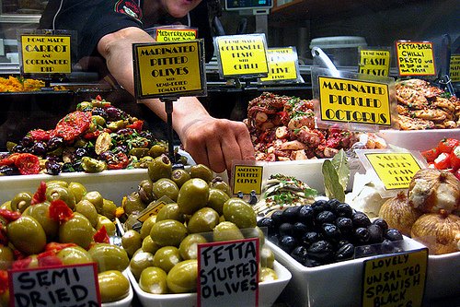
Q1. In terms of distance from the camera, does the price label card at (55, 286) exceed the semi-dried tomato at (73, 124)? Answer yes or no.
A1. no

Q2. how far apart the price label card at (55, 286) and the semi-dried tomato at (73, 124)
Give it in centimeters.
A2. roughly 52.0 cm

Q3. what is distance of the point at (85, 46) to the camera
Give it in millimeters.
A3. roughly 1484 mm

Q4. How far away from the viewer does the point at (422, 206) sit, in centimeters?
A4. roughly 103.8 cm

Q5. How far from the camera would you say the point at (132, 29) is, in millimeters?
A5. roughly 1412 mm

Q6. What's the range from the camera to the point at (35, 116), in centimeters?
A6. roughly 134.4 cm

